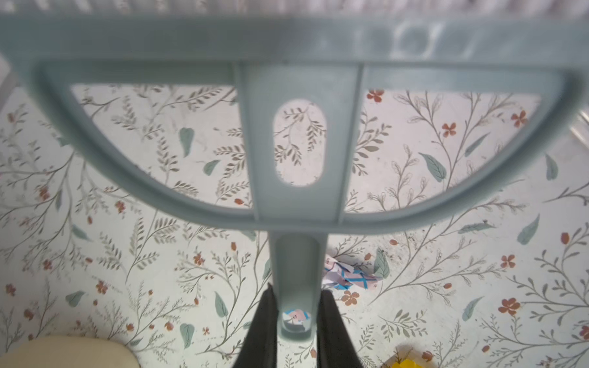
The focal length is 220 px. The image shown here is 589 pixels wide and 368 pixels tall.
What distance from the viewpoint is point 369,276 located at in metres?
0.24

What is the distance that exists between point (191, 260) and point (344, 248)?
0.599ft

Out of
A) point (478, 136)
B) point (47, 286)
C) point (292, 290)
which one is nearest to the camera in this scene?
point (292, 290)

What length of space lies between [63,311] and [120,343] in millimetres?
89

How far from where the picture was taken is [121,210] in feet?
0.89

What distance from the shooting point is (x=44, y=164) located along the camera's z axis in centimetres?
27.9

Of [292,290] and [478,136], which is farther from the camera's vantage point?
[478,136]

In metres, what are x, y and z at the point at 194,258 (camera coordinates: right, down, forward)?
(-0.120, 0.084, 0.268)

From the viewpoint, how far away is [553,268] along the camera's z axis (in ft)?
0.71

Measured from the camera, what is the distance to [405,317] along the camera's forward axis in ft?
0.80

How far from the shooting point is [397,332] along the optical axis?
24.6cm

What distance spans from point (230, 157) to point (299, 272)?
0.609ft

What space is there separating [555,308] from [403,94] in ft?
0.84

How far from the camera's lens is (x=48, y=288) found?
0.993 feet

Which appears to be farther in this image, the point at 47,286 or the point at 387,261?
the point at 47,286

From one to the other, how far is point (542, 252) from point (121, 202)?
1.522 feet

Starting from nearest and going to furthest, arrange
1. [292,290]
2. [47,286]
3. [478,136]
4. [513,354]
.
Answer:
[292,290] < [478,136] < [513,354] < [47,286]

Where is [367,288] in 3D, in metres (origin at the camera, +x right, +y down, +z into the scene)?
(0.081, 0.108, 0.244)

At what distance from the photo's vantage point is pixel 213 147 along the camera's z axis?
247mm

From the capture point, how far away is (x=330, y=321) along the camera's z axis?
0.242 ft

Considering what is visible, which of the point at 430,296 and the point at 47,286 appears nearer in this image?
the point at 430,296

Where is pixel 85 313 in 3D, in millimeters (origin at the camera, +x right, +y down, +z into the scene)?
(-277, 161, 300)

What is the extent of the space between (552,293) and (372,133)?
237mm
